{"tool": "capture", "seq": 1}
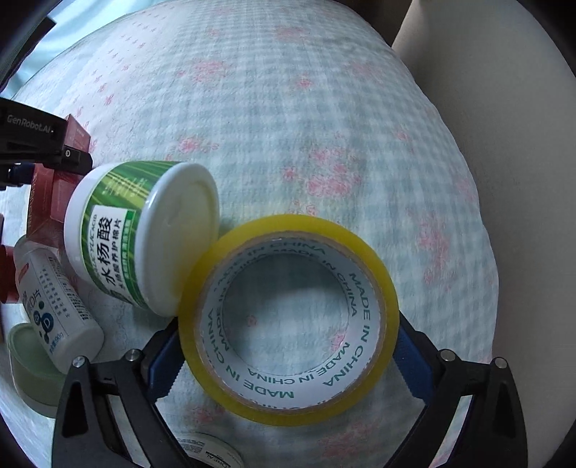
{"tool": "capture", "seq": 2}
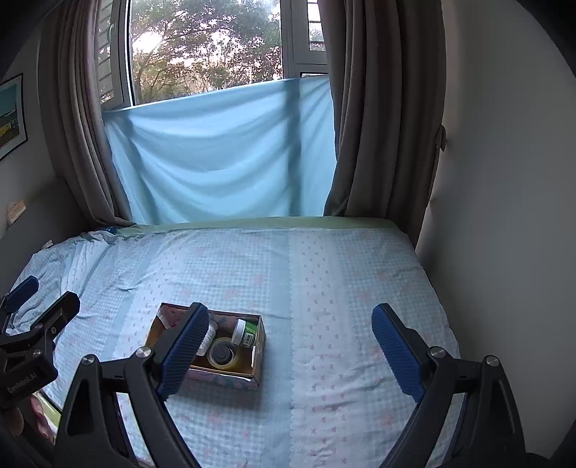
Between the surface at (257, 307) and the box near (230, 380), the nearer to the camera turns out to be the box near (230, 380).
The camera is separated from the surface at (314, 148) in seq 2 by 99.7 cm.
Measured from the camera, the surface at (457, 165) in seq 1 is 17.0 cm away.
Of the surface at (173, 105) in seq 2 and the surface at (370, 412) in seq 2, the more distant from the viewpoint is the surface at (173, 105) in seq 2.
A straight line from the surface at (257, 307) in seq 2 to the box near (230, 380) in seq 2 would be 25.7 cm long.
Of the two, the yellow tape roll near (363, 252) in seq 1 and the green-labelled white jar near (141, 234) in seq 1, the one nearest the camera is the green-labelled white jar.
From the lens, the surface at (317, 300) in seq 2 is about 67.3 cm away.
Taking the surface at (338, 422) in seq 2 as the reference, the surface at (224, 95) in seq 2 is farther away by 42.7 cm.
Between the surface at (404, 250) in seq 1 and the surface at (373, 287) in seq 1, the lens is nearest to the surface at (373, 287) in seq 1.
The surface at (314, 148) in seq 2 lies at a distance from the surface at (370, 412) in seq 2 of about 106.9 cm.
